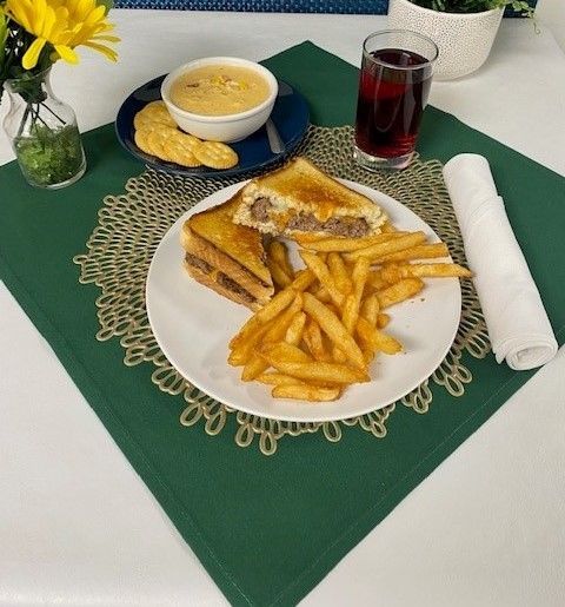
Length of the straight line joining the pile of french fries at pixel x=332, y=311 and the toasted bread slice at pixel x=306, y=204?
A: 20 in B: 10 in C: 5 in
C
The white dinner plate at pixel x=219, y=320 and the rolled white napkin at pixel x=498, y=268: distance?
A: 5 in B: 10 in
B
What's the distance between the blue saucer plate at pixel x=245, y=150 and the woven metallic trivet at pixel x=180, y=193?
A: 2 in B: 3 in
B
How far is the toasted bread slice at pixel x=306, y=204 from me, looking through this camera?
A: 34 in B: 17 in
A
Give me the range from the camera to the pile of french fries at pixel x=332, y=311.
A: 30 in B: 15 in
A
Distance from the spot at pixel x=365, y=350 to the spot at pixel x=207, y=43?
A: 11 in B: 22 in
B
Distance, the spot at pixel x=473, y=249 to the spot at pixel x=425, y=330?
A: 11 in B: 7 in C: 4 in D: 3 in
C
